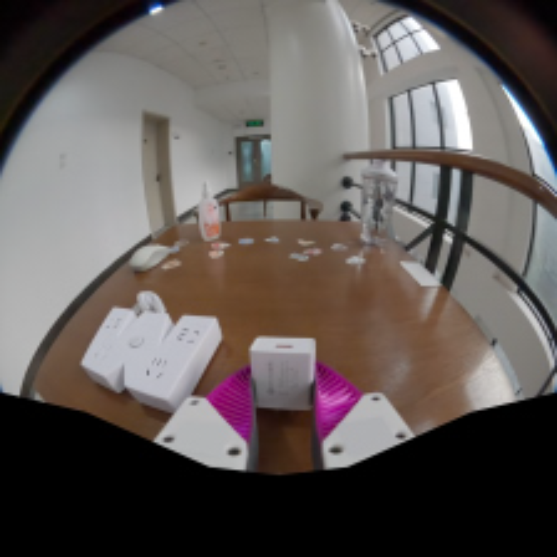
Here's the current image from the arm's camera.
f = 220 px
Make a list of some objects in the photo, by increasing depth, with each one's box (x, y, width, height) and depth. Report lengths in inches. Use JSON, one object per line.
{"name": "white power strip", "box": [321, 393, 94, 77], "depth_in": 2.7}
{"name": "white power strip", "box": [154, 398, 95, 72], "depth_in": 2.7}
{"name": "white power strip", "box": [124, 316, 97, 97], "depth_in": 6.1}
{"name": "white power strip", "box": [82, 308, 90, 85], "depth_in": 7.6}
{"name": "white card", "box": [400, 261, 40, 25], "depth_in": 14.9}
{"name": "white computer mouse", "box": [129, 244, 43, 27], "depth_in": 15.4}
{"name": "clear plastic bottle", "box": [361, 159, 37, 85], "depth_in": 15.4}
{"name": "white glue bottle", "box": [199, 182, 22, 59], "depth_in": 20.0}
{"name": "brown wooden chair", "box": [219, 182, 104, 39], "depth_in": 44.2}

